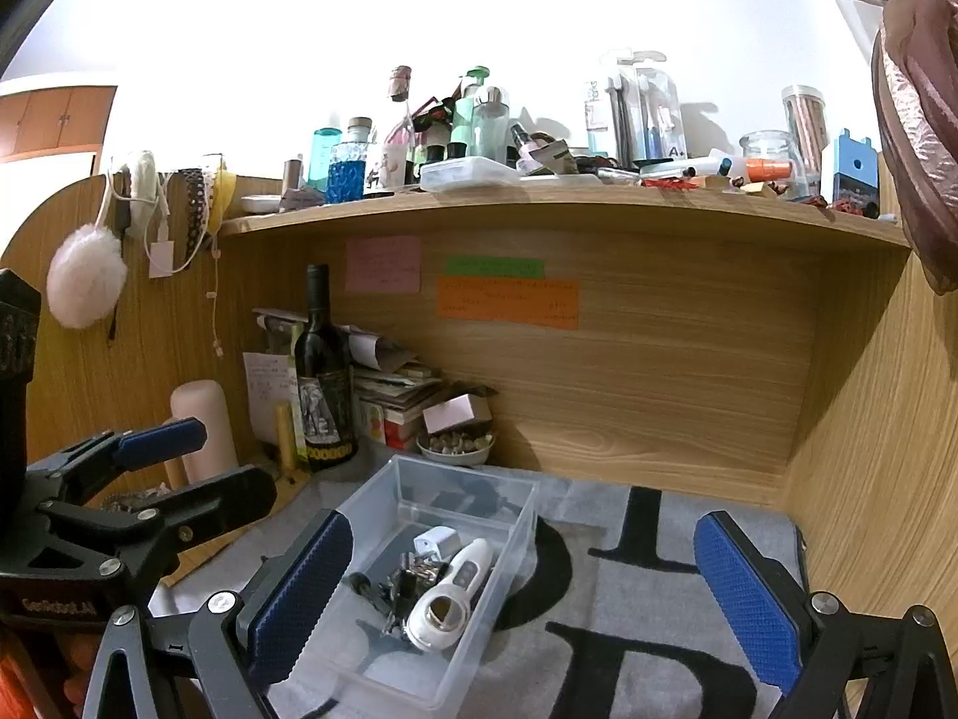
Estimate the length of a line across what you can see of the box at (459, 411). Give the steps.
Real size: about 9.0 cm
Edge pixels: (425, 420), (487, 404)
Size in pixels = sqrt((487 - 425)^2 + (420 - 404)^2) = 64 px
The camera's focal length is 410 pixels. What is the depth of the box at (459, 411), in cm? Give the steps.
Distance = focal length * real size / size in pixels = 410 * 9.0 / 64 = 57.7 cm
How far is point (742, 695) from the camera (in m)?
0.22
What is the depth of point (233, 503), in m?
0.11
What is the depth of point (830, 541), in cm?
30.2
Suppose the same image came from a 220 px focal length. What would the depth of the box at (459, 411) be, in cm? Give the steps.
Distance = focal length * real size / size in pixels = 220 * 9.0 / 64 = 30.9 cm
